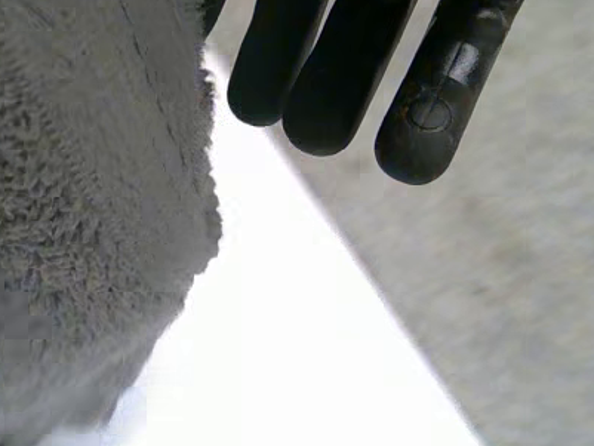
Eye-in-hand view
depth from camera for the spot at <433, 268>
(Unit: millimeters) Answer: 720 mm
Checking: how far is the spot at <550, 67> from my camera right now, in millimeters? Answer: 623 mm
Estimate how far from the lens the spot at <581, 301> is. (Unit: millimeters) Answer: 661 mm
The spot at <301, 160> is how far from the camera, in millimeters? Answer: 760 mm
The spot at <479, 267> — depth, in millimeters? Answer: 697 mm
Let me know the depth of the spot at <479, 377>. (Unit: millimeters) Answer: 724 mm
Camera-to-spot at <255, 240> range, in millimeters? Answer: 596 mm
